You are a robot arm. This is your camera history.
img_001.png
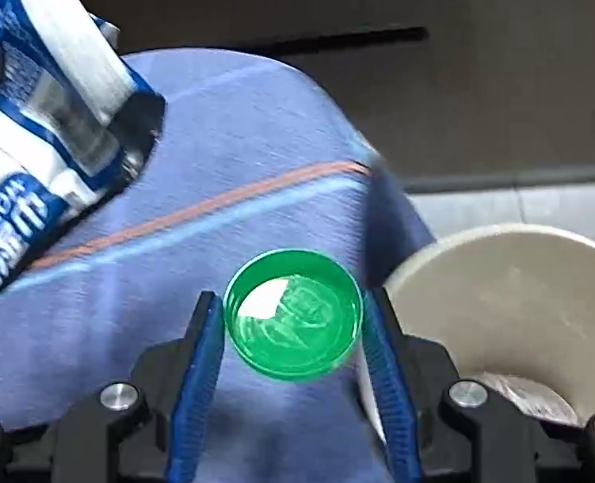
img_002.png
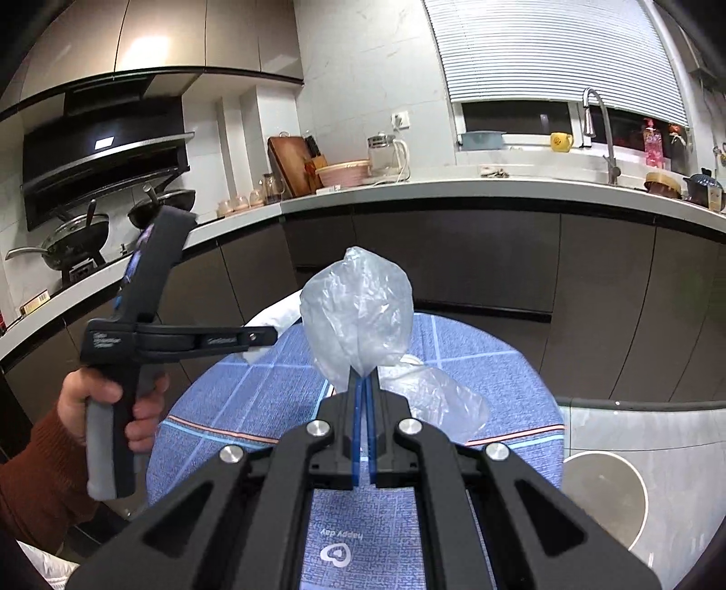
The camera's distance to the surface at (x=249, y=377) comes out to 43 cm.
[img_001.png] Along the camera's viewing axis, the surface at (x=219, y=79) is 38 cm out.
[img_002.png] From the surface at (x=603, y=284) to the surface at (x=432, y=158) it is 100 cm.
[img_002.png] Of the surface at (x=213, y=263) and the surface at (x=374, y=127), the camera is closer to the surface at (x=213, y=263).
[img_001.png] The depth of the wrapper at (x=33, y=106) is 13 cm.
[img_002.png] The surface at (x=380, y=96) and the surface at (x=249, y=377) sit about 145 cm from each other.
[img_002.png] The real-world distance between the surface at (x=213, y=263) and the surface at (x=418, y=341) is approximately 77 cm.
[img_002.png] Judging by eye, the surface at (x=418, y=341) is 46 cm from the camera.
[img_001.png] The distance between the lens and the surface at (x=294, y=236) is 23 cm.
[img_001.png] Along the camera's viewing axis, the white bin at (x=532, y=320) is 36 cm out.
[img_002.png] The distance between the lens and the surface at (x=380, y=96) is 118 cm.
